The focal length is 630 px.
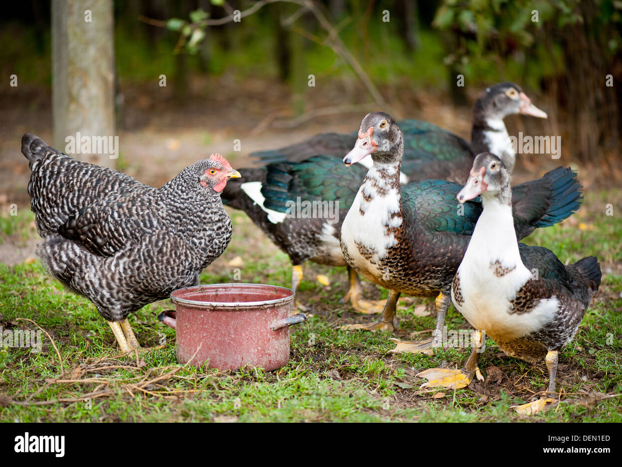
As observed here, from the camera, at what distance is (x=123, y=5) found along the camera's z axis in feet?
58.2

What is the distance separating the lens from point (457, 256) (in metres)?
4.06

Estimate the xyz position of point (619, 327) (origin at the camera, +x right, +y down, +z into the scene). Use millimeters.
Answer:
(2109, 642, 4332)

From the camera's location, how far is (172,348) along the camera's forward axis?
3.92 metres

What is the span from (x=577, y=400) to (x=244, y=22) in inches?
712

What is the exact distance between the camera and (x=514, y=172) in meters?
8.65

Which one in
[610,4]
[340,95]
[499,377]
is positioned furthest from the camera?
[340,95]

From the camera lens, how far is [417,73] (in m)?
16.1

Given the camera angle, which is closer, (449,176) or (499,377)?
(499,377)

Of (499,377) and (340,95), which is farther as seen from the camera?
(340,95)

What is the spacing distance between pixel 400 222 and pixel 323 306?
4.67 feet

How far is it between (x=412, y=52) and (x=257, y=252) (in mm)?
13079

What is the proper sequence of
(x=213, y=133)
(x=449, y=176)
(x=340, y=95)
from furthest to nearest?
(x=340, y=95), (x=213, y=133), (x=449, y=176)

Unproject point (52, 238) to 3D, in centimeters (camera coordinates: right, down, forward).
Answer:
(-163, 3, 400)

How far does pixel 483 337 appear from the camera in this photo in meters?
3.69

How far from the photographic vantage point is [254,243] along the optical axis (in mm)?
6423

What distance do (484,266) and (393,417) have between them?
894mm

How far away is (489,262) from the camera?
3.24 metres

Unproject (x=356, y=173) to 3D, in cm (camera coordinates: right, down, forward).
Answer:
(35, -47, 494)

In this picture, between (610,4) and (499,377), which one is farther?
(610,4)

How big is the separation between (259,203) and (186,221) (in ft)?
3.94

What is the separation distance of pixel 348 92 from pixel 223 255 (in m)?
8.55

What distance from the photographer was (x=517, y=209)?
4485mm
